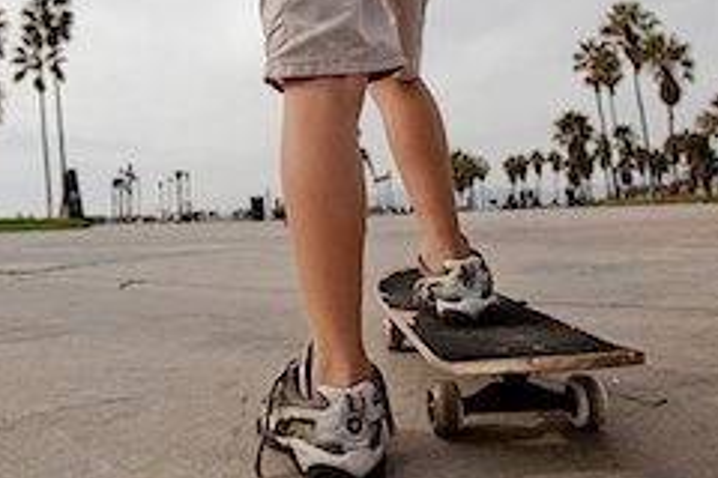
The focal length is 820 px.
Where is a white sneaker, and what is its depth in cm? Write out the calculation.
Position in the image: (327, 425)
Edges: (264, 401), (384, 449)
Size in pixels = sqrt((384 - 264)**2 + (449 - 401)**2) = 129 px
True size ~ 12.9 cm
Distance = focal length * true size / size in pixels = 820 * 12.9 / 129 = 82.0 cm
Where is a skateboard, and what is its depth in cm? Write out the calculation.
Position in the image: (501, 359)
Edges: (384, 324), (602, 386)
Size in pixels = sqrt((602 - 384)**2 + (386 - 324)**2) = 227 px
True size ~ 25.0 cm
Distance = focal length * true size / size in pixels = 820 * 25.0 / 227 = 90.3 cm
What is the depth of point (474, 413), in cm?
88.3
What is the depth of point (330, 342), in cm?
90.3
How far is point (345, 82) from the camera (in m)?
0.96
